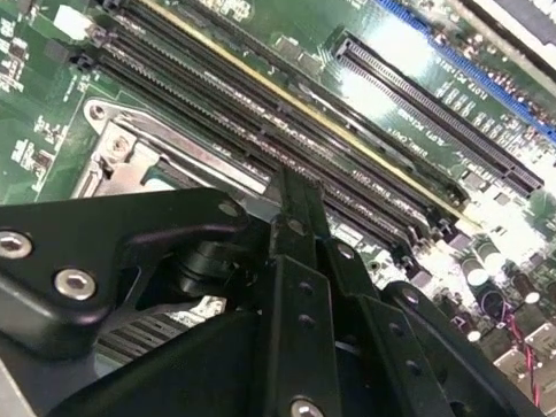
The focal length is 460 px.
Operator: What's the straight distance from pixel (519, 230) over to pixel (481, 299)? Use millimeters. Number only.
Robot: 33
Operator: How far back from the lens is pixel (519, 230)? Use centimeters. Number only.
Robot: 18.7
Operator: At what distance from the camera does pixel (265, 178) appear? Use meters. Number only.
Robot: 0.176
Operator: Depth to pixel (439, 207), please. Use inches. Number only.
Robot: 6.9
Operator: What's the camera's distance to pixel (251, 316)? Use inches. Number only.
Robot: 3.5
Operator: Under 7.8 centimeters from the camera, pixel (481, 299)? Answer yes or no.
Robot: no
